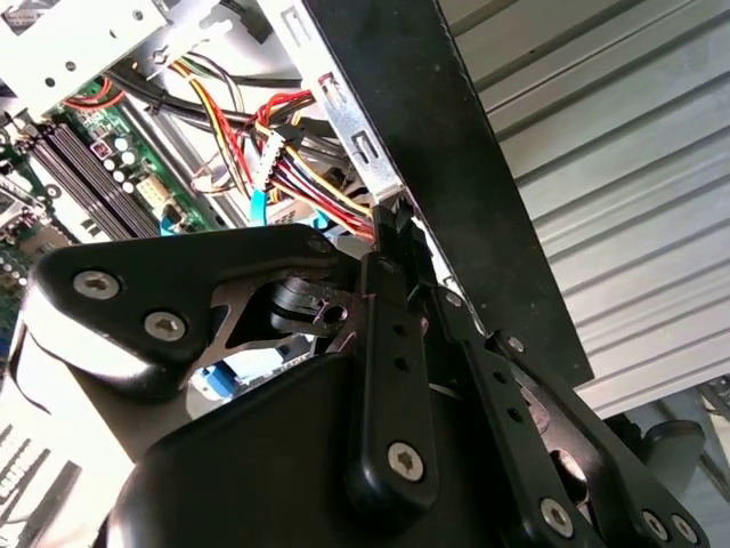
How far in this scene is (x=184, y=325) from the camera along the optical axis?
0.074 meters

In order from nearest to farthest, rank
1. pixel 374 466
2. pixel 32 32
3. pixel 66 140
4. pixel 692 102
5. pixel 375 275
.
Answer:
pixel 374 466 < pixel 375 275 < pixel 32 32 < pixel 66 140 < pixel 692 102

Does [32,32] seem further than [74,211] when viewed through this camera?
No

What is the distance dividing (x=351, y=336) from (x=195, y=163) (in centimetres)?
27.6

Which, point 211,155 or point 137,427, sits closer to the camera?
point 137,427

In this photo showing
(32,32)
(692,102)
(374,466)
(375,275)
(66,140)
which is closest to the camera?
(374,466)

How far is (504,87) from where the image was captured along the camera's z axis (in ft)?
1.026

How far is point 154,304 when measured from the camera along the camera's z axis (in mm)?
74

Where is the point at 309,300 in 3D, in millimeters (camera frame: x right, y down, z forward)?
(-13, 7, 112)

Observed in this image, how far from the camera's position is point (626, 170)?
0.344 meters

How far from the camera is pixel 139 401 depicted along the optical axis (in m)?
0.070

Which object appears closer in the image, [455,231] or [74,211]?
[455,231]

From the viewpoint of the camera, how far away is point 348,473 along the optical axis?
0.065 m

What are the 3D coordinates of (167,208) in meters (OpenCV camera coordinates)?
(-0.138, -0.045, 0.316)

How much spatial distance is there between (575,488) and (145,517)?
0.087 m

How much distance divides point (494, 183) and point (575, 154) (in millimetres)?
214

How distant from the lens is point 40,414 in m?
0.075

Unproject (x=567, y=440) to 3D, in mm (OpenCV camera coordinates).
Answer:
(47, 39, 103)

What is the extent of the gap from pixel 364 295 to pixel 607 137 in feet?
1.010

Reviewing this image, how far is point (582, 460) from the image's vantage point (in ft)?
0.321

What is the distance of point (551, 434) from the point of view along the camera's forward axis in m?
0.106

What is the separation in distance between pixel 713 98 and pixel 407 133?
0.298m

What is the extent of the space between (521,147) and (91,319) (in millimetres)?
327
